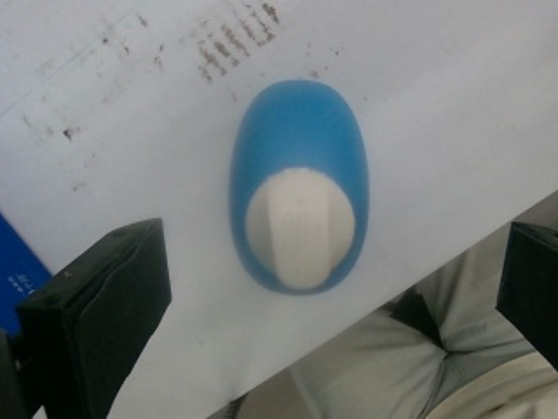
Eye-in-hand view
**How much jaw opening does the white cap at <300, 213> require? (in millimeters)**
30 millimeters, roughly.

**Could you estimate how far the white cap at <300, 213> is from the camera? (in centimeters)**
I'd say 10.4 centimeters.

